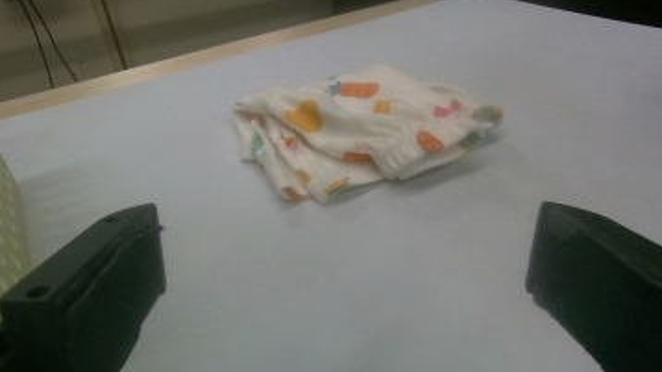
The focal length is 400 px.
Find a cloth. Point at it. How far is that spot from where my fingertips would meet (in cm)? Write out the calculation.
Where the fingertips would meet: pixel (337, 221), depth: about 11.4 cm
Cloth: pixel (348, 132), depth: about 26.6 cm
Ahead = object depth - fingertip depth = 26.6 - 11.4 = 15.2 cm
Right of the fingertips: about 2.0 cm
Down from the fingertips: about -4.9 cm
Straight-line distance = sqrt(ahead^2 + right^2 + down^2) = sqrt(15.2^2 + 2.0^2 + (-4.9)^2) = 16.1 cm
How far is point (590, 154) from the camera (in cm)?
27.0
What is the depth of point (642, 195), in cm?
23.7
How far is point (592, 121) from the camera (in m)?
0.304
